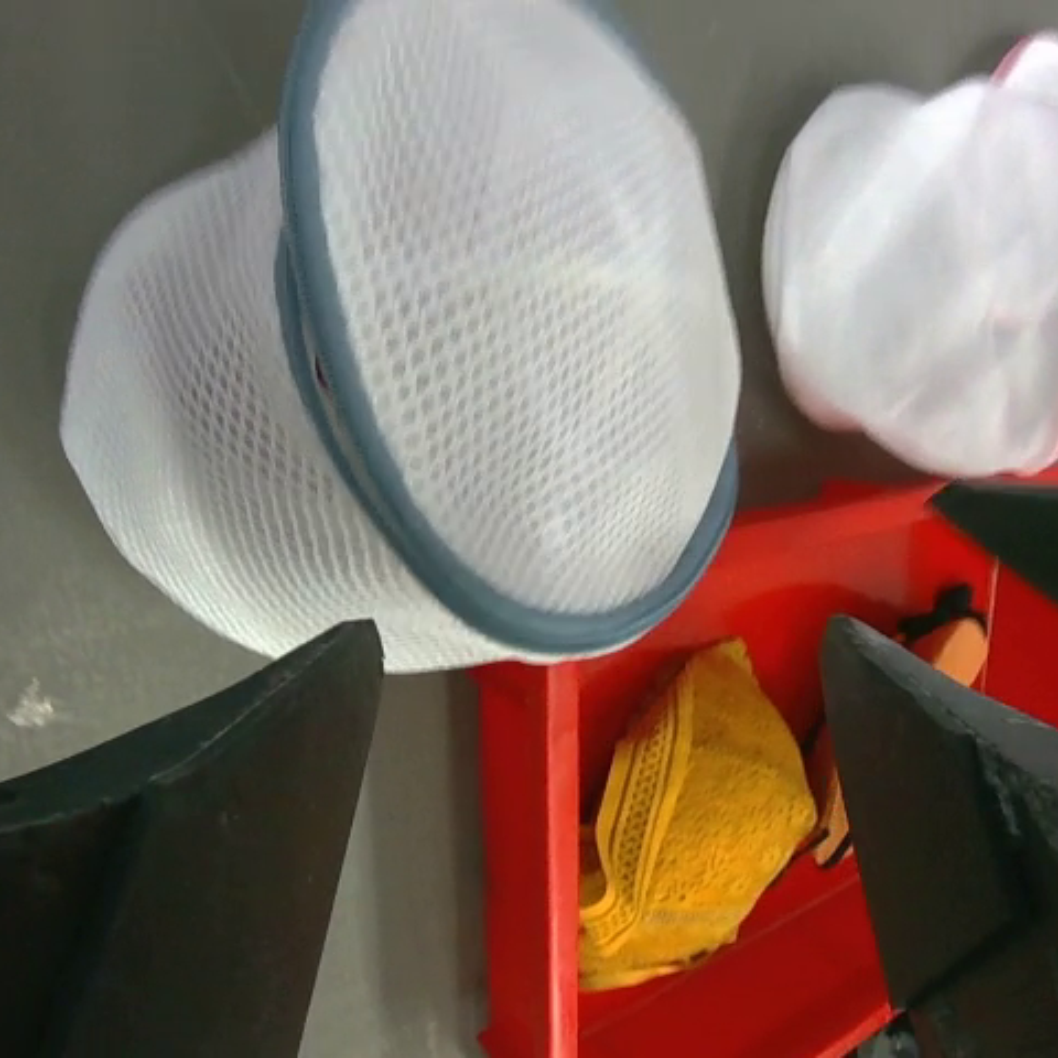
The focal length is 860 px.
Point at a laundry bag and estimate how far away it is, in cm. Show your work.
Pixel: (940, 247)
Endpoints: (936, 95), (936, 472)
Size in pixels = 472 - 95 = 377 px
True size ~ 16.5 cm
Distance from the camera = focal length * true size / size in pixels = 860 * 16.5 / 377 = 37.6 cm
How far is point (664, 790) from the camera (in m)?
0.37
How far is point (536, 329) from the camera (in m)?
0.17
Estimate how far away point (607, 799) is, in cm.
36.2
